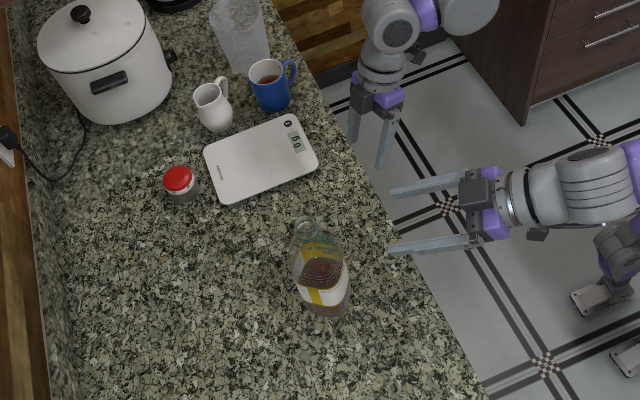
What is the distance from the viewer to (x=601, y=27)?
189.5cm

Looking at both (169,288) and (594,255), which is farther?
(594,255)

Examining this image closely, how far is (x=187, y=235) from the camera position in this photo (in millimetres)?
1174

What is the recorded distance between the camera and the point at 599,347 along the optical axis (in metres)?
1.734

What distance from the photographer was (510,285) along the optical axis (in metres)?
1.874

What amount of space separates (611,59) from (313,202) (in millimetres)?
1468

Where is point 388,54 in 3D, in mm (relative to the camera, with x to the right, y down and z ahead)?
(94, -200, 798)

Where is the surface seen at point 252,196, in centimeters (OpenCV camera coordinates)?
(-14.0, -0.7, 120.2)

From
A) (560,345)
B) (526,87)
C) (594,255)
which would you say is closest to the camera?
(560,345)

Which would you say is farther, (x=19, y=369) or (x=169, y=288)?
(x=169, y=288)

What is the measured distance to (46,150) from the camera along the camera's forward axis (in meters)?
1.354

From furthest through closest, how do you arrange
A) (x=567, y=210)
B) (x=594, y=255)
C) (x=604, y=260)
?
(x=594, y=255) → (x=604, y=260) → (x=567, y=210)

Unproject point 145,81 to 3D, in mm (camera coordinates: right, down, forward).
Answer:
(-388, -264, 1289)

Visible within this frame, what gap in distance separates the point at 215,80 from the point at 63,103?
437 millimetres

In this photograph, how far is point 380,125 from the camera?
7.536 feet

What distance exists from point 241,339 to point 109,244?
363 mm

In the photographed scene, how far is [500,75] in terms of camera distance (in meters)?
2.189

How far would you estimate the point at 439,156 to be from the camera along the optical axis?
7.149 feet

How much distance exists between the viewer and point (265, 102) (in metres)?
1.283

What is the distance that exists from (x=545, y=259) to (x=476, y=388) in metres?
1.087

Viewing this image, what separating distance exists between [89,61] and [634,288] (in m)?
1.681

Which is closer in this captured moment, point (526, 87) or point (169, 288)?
point (169, 288)

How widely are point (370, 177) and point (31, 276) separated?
1.342 m
